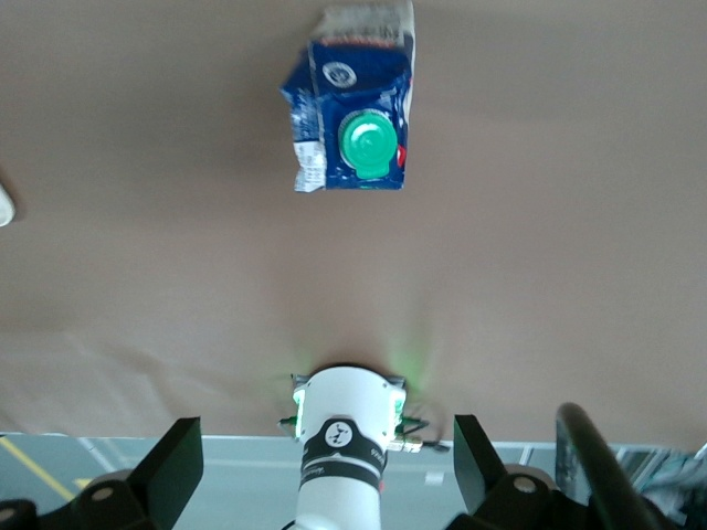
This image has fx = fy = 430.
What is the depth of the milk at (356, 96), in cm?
24.4
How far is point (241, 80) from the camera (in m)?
0.416
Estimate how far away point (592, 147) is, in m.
0.435
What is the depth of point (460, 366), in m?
0.669
